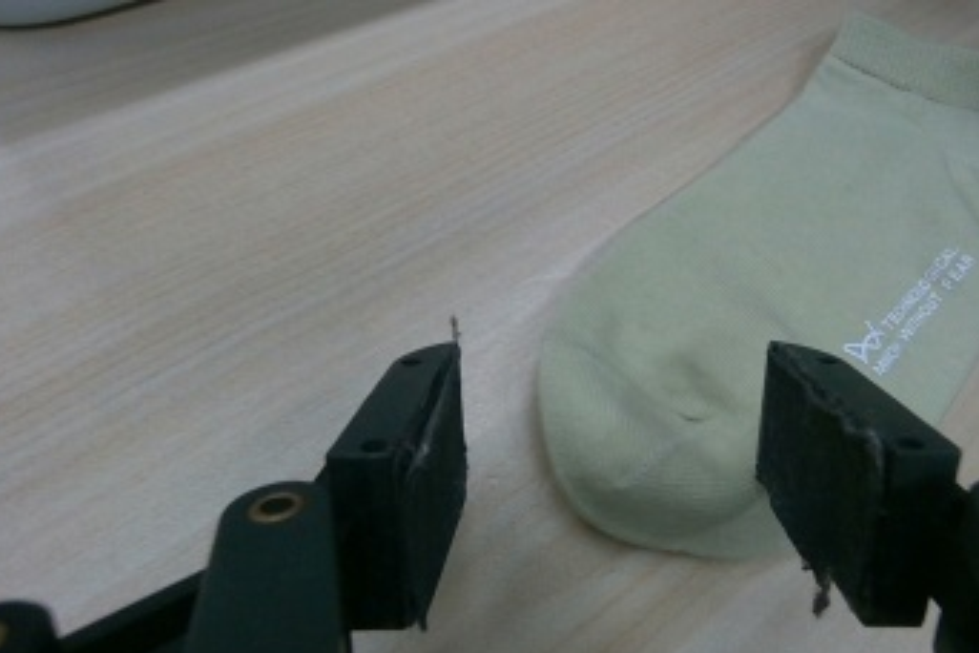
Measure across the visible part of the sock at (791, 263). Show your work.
Actual size ≈ 8.2 cm
Endpoints: (708, 174), (937, 418)
Apparent size = √((937 - 708)² + (418 - 174)²) = 335 px
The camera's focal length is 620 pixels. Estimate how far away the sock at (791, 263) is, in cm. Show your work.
Depth = focal length × actual size / apparent size = 620 × 8.2 / 335 = 15.2 cm
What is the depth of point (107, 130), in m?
0.145
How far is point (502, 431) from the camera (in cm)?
12.6
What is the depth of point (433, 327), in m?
0.134
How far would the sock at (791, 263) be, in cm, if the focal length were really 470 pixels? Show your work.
Depth = focal length × actual size / apparent size = 470 × 8.2 / 335 = 11.5 cm
